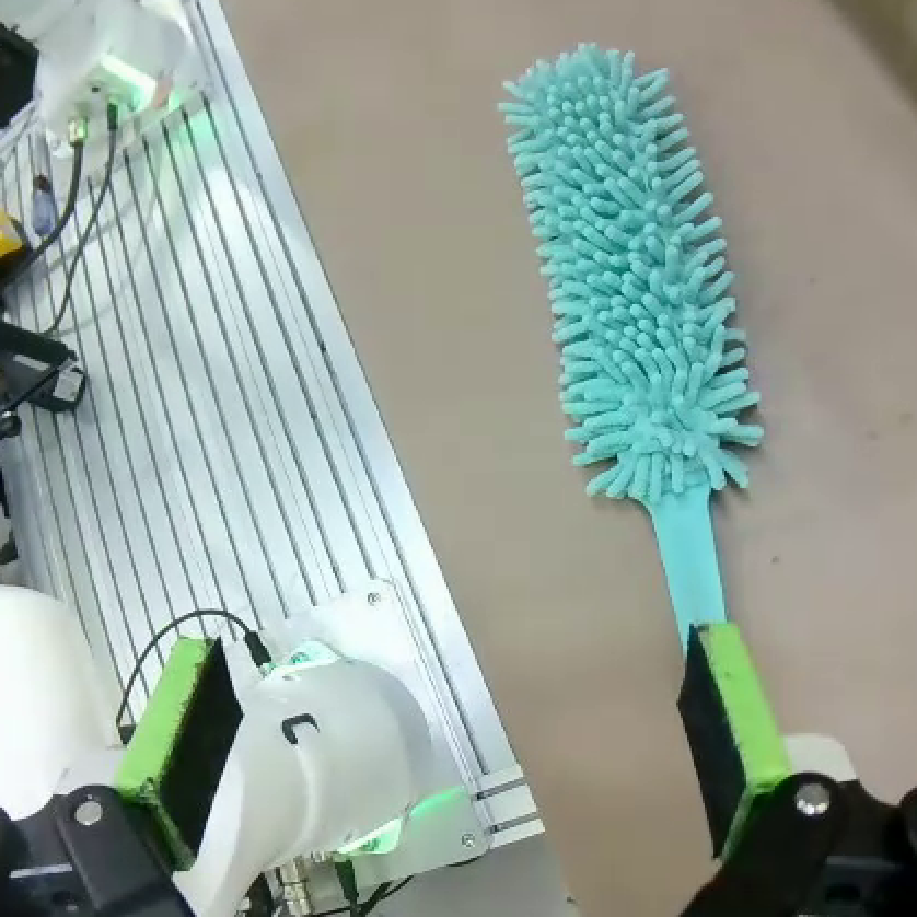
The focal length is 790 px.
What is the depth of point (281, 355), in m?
0.725
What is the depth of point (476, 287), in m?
0.505
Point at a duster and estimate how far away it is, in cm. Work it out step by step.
Position in the image: (633, 272)
Edge pixels: (560, 360), (732, 323)
Apparent size = sqrt((732 - 560)^2 + (360 - 323)^2) = 176 px
Actual size ≈ 10.3 cm
Depth = focal length * actual size / apparent size = 790 * 10.3 / 176 = 46.2 cm
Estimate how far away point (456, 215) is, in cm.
51.9
